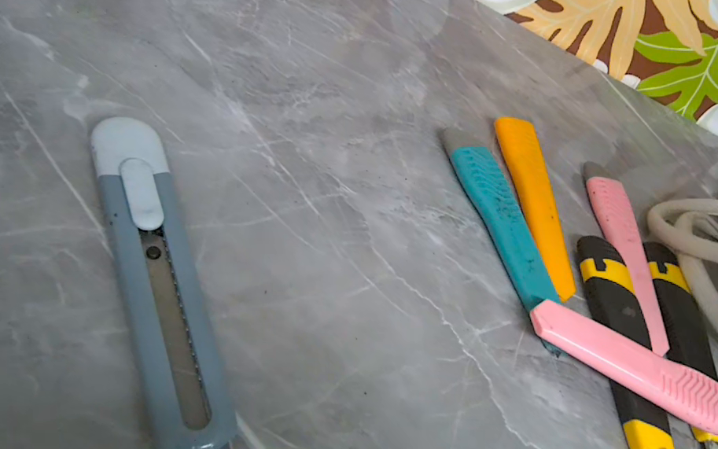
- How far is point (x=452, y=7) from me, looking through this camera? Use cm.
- 48.0 centimeters
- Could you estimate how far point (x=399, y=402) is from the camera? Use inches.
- 9.8 inches
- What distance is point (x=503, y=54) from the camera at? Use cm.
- 47.3 centimeters
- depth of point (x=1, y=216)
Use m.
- 0.236 meters
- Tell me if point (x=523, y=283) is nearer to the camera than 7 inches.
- No
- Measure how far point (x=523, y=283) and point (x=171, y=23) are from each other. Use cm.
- 24.8 centimeters
